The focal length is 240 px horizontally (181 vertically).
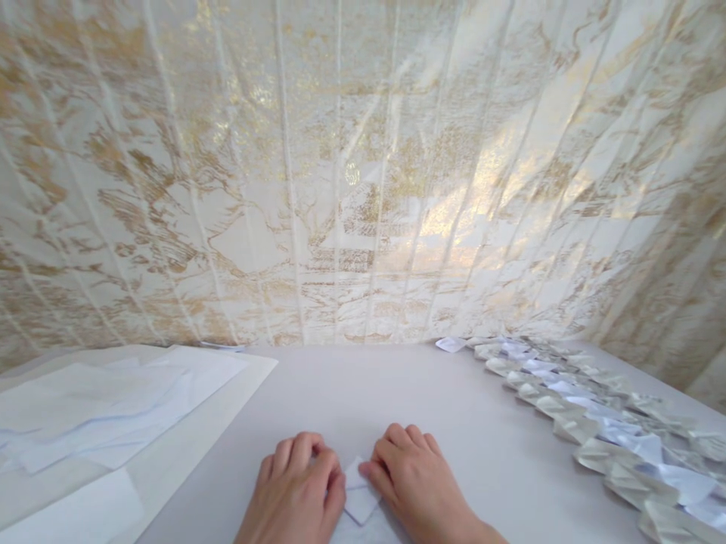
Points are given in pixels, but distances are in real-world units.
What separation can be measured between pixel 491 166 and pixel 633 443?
0.573 m

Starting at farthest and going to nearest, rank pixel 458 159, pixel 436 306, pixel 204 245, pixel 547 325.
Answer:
pixel 547 325 → pixel 436 306 → pixel 204 245 → pixel 458 159

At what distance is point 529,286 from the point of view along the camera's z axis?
510 mm

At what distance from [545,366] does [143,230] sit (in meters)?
0.804

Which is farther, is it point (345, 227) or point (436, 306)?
point (436, 306)

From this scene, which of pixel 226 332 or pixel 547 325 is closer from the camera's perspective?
pixel 226 332

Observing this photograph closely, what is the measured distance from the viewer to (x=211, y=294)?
431 millimetres

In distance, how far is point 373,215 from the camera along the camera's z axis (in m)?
0.372

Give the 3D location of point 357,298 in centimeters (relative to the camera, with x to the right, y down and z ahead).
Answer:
(-0.8, 6.9, 46.0)

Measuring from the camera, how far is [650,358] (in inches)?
24.97

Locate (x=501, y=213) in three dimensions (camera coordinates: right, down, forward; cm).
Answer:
(24.0, -13.4, 39.7)

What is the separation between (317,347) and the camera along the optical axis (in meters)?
0.534

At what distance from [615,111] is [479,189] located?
0.800ft

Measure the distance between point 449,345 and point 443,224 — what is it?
0.366m

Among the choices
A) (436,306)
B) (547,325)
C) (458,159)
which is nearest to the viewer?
(458,159)

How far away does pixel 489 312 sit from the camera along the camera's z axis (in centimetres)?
53.6

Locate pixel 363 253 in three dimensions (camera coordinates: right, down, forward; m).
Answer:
(0.004, -0.042, 0.403)

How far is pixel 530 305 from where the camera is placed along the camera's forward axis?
1.770 feet

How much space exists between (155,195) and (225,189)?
9.6 centimetres

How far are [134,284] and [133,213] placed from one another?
15.8 centimetres

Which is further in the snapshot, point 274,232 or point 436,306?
point 436,306

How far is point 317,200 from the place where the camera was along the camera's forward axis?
360 millimetres

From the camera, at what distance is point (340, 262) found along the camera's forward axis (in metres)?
0.410
